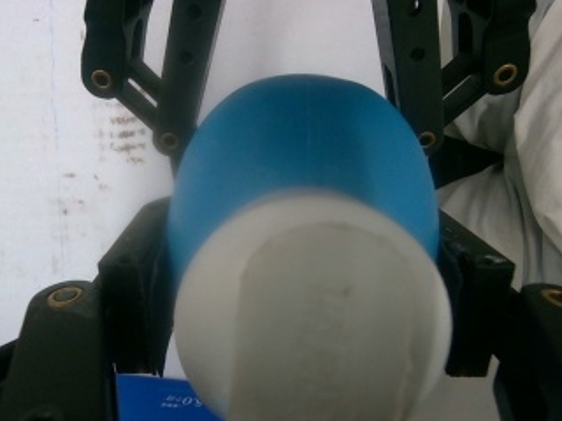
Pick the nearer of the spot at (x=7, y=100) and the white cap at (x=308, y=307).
white cap at (x=308, y=307)
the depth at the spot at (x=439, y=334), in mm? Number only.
67
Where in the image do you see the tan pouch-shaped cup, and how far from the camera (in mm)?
Not in this picture
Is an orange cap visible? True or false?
False
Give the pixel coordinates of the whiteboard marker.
Not in frame
